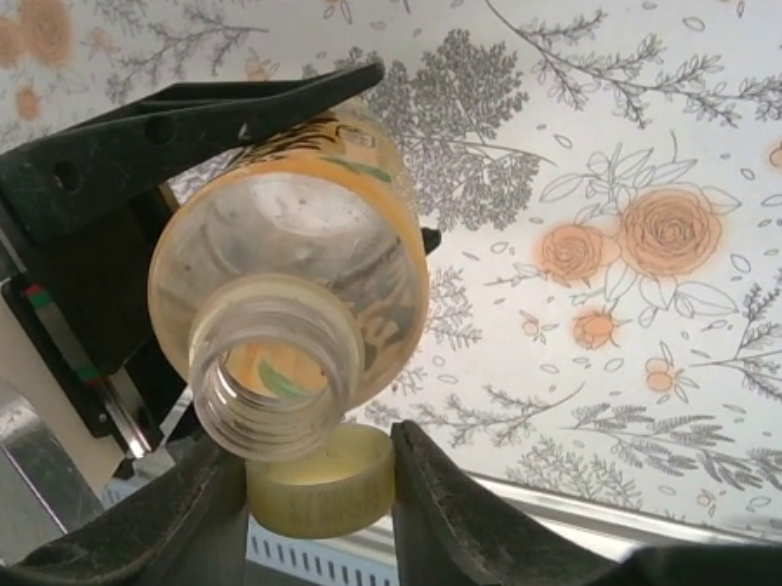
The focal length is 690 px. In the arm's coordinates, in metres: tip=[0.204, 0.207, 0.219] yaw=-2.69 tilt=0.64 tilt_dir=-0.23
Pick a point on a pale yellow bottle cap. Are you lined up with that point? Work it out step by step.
Pale yellow bottle cap: pixel (329, 492)
Spot straight below the gripper: (322, 429)
Error right in the picture ≈ 0.013 m
Error up in the picture ≈ 0.002 m
Picture right, in the arm's axes = (cos(yaw), sin(yaw)) = (cos(-2.69), sin(-2.69)) = (-0.900, -0.436)
Picture up, in the arm's axes = (-sin(yaw), cos(yaw)) = (0.436, -0.900)
Move = error right * picture right + error up * picture up = 0.013 * (-0.900, -0.436) + 0.002 * (0.436, -0.900) = (-0.011, -0.007) m
Target = tip + move = (0.204, 0.207) + (-0.011, -0.007) = (0.193, 0.200) m
Length of the move = sqrt((-0.011)^2 + (-0.007)^2) = 0.013 m
Lined up (within 0.02 m)? 0.013 < 0.02, so yes
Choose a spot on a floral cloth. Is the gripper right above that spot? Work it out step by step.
Floral cloth: pixel (633, 113)
Spot straight below the gripper: (322, 429)
Error right in the picture ≈ 0.025 m
Error up in the picture ≈ 0.041 m
Picture right, in the arm's axes = (cos(yaw), sin(yaw)) = (cos(-2.69), sin(-2.69)) = (-0.900, -0.436)
Picture up, in the arm's axes = (-sin(yaw), cos(yaw)) = (0.436, -0.900)
Move = error right * picture right + error up * picture up = 0.025 * (-0.900, -0.436) + 0.041 * (0.436, -0.900) = (-0.005, -0.048) m
Target = tip + move = (0.204, 0.207) + (-0.005, -0.048) = (0.199, 0.159) m
Length of the move = sqrt((-0.005)^2 + (-0.048)^2) = 0.048 m
Lined up (within 0.02 m)? 0.048 >= 0.02, so no
